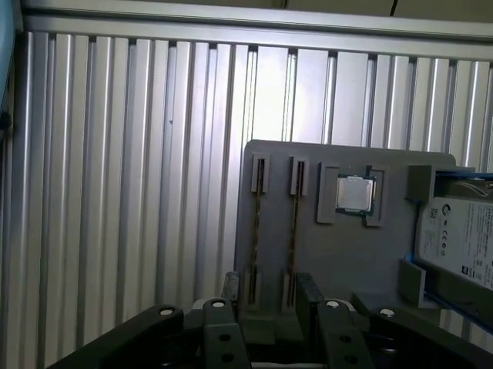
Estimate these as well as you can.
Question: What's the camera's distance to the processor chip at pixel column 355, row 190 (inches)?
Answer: Estimated at 11.3 inches.

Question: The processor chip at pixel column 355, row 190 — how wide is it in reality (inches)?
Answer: My estimate is 1.3 inches.

